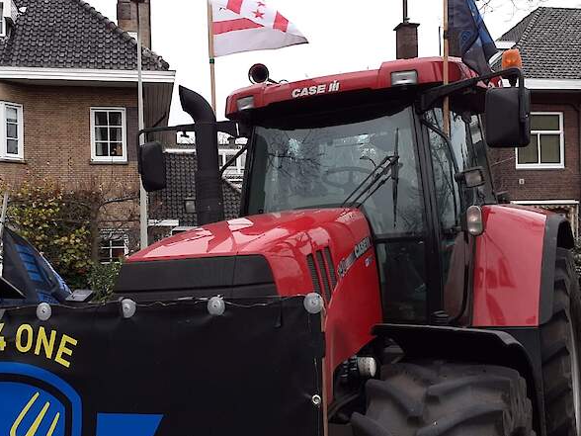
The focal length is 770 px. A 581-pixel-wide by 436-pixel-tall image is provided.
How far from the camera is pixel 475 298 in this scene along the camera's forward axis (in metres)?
3.96

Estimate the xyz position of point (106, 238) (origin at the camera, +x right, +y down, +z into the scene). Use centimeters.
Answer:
(-429, 48, 1788)

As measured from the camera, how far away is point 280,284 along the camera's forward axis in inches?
120

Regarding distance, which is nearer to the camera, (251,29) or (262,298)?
(262,298)

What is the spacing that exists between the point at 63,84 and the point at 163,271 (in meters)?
16.7

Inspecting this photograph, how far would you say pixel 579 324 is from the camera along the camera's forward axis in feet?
16.8

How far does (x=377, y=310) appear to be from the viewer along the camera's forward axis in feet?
12.6

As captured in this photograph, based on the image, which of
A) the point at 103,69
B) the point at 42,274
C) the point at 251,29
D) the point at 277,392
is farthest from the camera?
the point at 103,69

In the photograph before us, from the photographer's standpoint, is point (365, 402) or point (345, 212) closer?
point (365, 402)

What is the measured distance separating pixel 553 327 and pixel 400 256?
3.07ft

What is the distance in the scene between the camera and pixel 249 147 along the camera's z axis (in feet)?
14.6

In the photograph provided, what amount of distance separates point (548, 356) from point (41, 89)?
1713cm

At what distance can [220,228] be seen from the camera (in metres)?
3.65

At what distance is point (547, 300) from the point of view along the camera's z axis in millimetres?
3981

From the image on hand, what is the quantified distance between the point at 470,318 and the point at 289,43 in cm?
346

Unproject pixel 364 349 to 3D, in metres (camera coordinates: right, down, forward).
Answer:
(0.35, 0.62, 3.61)

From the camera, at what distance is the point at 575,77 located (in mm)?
22343

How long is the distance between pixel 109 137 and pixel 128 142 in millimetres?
551

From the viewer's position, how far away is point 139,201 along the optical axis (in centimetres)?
1794

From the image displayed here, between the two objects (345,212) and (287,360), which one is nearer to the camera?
(287,360)

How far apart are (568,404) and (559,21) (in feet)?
80.7

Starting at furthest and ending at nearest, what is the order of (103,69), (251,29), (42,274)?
(103,69) > (42,274) > (251,29)

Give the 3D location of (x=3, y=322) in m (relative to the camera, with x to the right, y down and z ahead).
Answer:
(-1.07, 0.39, 2.87)
